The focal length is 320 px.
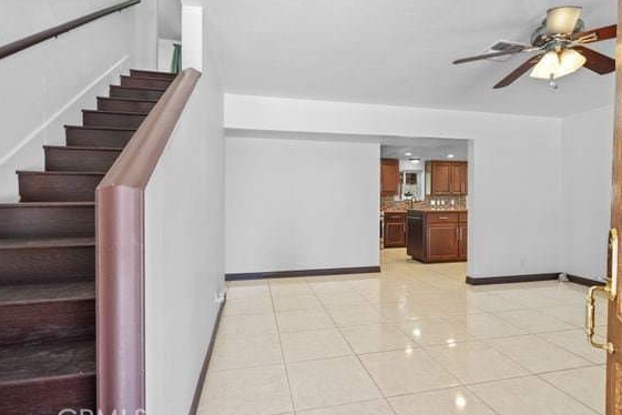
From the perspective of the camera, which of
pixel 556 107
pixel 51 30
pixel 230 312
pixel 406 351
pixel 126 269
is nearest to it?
pixel 126 269

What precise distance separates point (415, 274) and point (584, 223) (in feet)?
8.22

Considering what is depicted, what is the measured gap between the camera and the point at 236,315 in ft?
11.2

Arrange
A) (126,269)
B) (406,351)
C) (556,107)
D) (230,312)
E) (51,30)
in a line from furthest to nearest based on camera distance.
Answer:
(556,107), (230,312), (406,351), (51,30), (126,269)

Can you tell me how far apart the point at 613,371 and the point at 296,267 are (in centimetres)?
429

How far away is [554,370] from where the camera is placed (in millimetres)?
2303

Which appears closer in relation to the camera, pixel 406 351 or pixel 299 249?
pixel 406 351

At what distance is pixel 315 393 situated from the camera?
2091mm

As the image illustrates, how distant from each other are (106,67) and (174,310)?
10.2 ft

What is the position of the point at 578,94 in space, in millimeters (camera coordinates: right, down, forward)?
(3244, -1367, 3704)

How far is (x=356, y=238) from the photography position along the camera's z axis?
5.21m

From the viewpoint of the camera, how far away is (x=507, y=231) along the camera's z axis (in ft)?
15.2

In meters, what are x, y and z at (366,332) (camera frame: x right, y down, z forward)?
(0.52, 1.15, 2.99)

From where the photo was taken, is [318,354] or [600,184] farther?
[600,184]

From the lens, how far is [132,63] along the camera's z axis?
4107 millimetres

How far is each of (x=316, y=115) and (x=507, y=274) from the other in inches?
142

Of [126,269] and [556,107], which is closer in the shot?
[126,269]

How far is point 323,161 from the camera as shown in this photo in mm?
5054

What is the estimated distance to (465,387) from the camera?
6.91 ft

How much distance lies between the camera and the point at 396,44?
254cm

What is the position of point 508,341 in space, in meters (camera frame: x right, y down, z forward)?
(1.73, 1.17, 2.77)

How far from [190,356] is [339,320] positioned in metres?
1.83

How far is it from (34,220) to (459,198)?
889 cm
